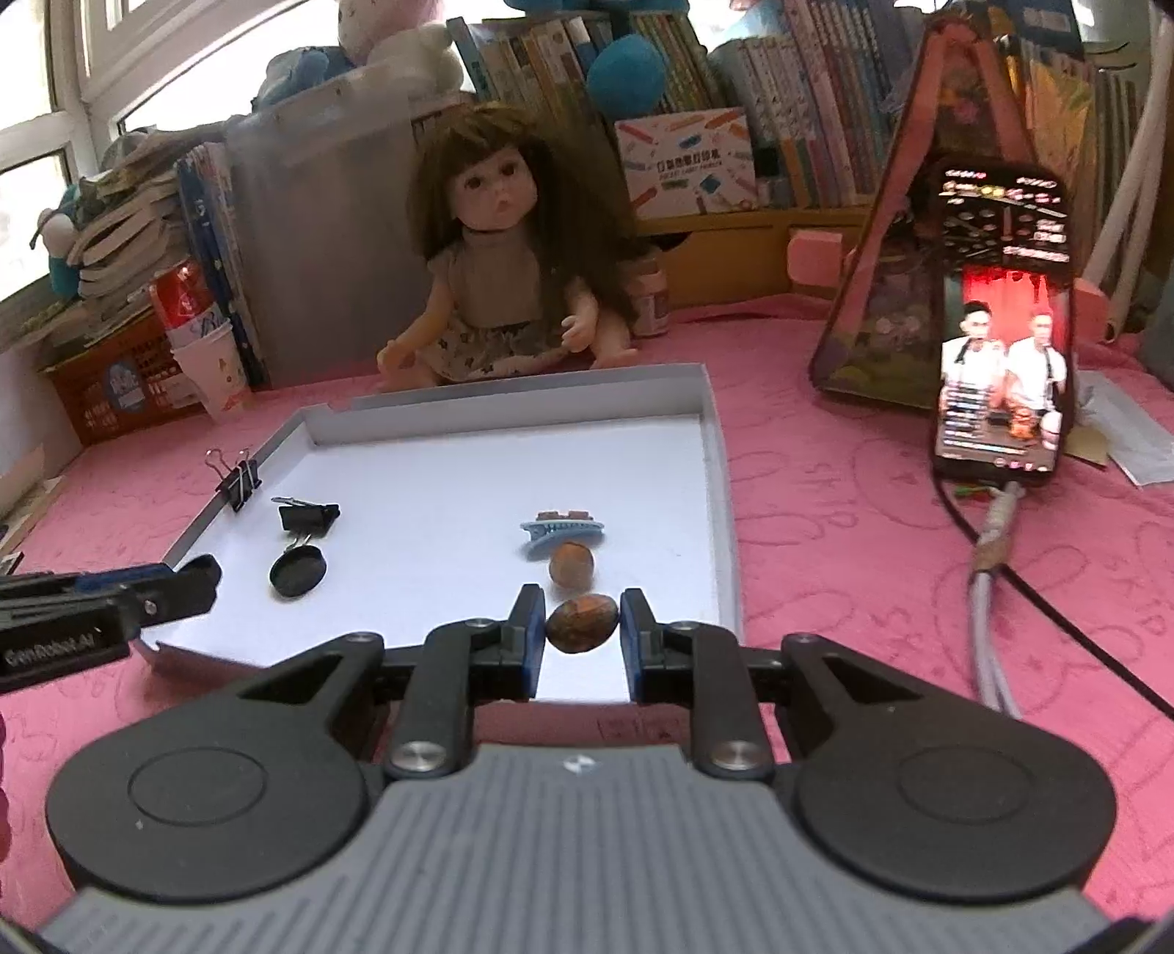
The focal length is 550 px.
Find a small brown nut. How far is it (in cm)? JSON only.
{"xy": [572, 564], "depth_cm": 23.5}
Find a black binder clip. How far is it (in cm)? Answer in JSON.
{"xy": [238, 478], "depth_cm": 31.3}
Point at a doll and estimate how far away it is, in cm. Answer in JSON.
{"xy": [519, 236], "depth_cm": 39.8}
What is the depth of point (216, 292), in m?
0.485
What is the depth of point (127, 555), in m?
0.322
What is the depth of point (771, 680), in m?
0.084
